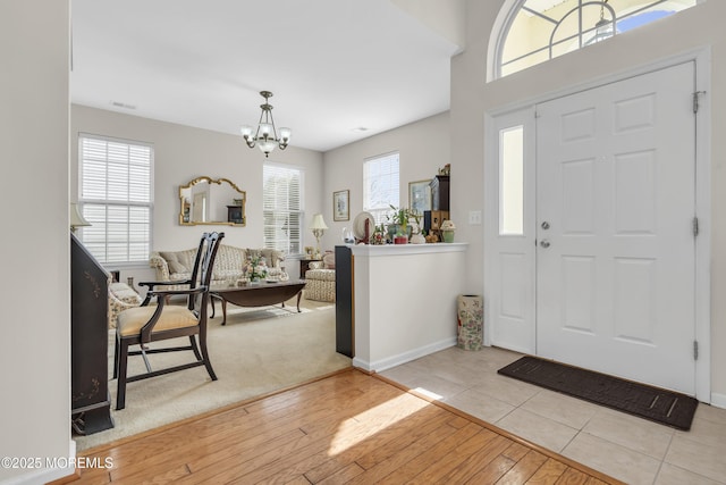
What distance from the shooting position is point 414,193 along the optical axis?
5801mm

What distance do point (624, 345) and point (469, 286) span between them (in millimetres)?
1233

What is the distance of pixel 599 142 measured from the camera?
2535 mm

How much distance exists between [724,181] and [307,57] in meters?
3.49

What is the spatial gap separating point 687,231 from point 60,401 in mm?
3383

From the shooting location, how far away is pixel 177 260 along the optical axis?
17.7 feet

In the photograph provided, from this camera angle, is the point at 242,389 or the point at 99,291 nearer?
the point at 99,291

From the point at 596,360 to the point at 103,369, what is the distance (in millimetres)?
3104

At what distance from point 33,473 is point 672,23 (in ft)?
13.3

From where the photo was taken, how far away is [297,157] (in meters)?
7.24

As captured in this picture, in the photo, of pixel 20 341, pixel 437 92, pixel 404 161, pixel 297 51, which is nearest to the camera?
pixel 20 341

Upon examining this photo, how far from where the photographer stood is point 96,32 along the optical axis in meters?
3.15

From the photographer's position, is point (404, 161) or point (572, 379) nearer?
point (572, 379)

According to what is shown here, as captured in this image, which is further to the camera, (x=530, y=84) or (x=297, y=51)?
(x=297, y=51)

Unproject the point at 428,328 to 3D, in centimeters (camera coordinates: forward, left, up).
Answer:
(297, -55, -73)

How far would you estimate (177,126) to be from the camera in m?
5.75

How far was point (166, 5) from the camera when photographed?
279cm

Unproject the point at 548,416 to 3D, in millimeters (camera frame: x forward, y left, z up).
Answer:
(1947, -1026, -960)

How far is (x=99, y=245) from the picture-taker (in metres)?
5.17

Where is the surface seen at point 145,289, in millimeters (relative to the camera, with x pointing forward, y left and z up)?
(5465, 3371, -722)

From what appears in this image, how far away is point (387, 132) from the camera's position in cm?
630

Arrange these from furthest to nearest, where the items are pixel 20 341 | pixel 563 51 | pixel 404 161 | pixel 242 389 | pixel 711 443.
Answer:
pixel 404 161 > pixel 563 51 > pixel 242 389 > pixel 711 443 > pixel 20 341

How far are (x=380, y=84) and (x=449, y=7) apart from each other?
4.13 ft
